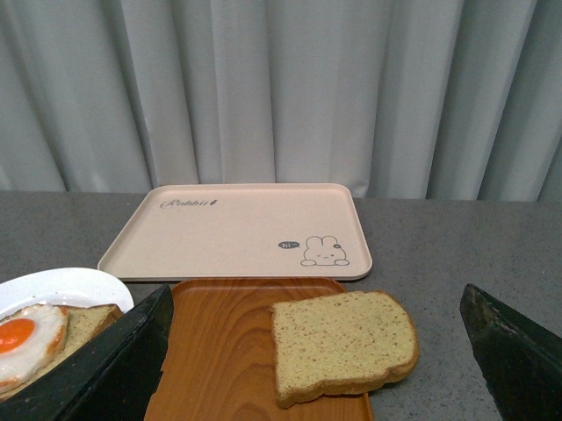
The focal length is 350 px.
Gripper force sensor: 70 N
Given the point at (151, 108) and the plain speckled tan-brown bread slice at (342, 343), return the one farther from the camera. The point at (151, 108)
Quick one: depth of the point at (170, 406)? Answer in centimeters. 31.9 cm
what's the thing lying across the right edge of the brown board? It's a plain slice of bread.
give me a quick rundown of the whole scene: A dark grey surface holds a brown board with a plain bread slice on it, and a pale pink board with a rabbit drawing behind it. At the left is a white plate with a fried egg on bread, partly cut off by the frame. Pale curtains hang at the back, and two dark gripper fingers reach in from the lower left and right.
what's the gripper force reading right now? 70 N
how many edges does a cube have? 12 edges
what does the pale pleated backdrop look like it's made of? Fabric
